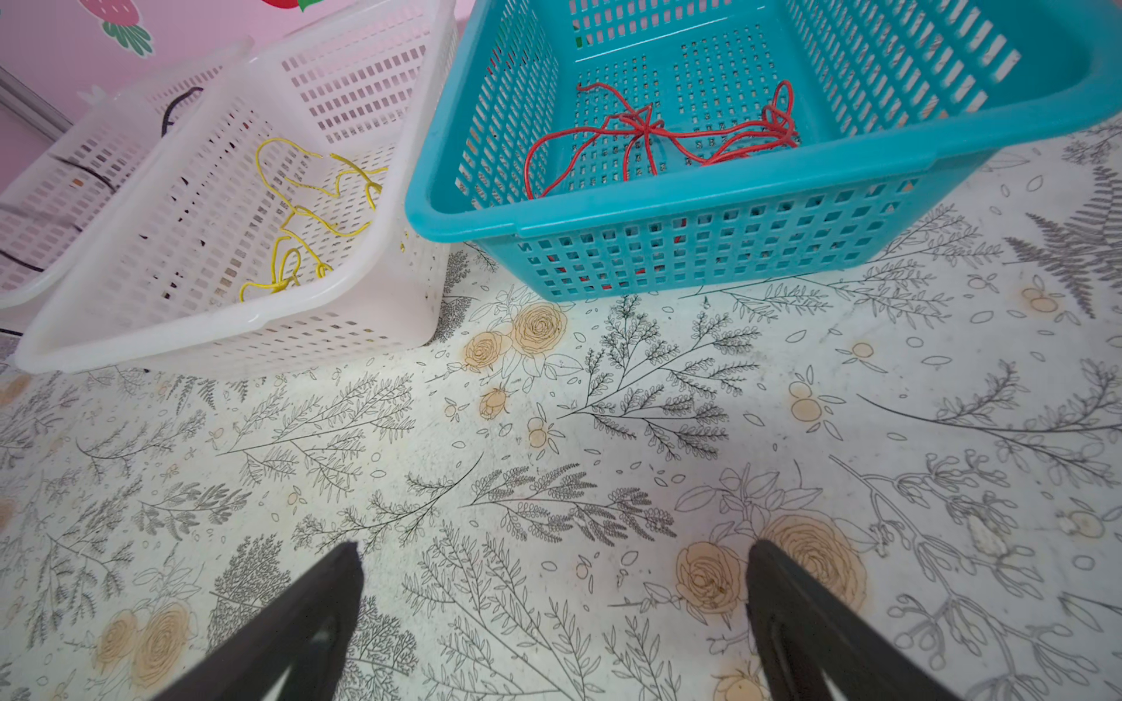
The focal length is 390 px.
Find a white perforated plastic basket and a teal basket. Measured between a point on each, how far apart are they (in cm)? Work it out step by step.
White perforated plastic basket: pixel (340, 89), depth ≈ 41.5 cm
Teal basket: pixel (925, 81), depth ≈ 18.4 cm
Offset in the image plane ≈ 42.2 cm
Depth offset = 41.5 − 18.4 = 23.1 cm
Distance = √(offset in the image plane² + depth offset²) = √(42.2² + 23.1²) = 48.1 cm
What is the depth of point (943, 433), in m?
0.17
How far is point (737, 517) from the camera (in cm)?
17.9
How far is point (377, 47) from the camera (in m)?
0.39
